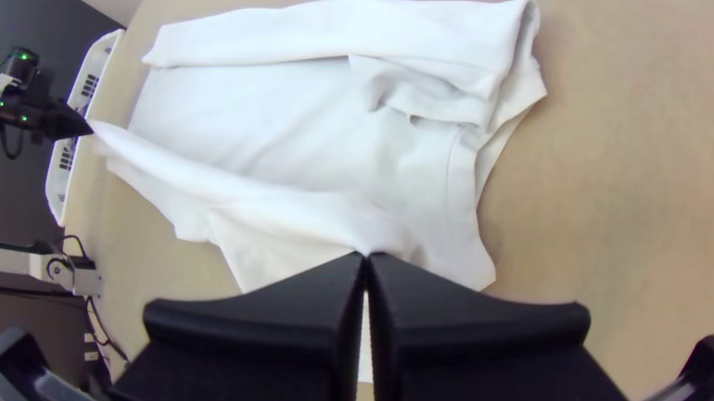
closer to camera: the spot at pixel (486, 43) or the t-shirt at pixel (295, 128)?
the spot at pixel (486, 43)

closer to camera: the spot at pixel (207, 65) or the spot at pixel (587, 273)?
the spot at pixel (587, 273)

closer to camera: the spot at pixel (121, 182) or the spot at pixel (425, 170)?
the spot at pixel (425, 170)

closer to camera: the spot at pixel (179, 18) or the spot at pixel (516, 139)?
the spot at pixel (516, 139)

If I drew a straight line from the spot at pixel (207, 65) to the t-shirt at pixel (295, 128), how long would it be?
0.208 m

